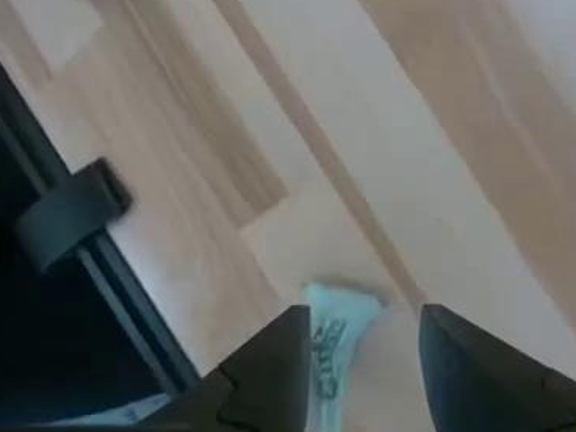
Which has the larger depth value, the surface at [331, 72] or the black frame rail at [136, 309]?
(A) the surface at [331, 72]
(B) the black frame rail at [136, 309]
B
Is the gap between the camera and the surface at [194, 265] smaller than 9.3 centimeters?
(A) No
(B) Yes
A
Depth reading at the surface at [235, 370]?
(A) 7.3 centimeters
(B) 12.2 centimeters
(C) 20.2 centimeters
A
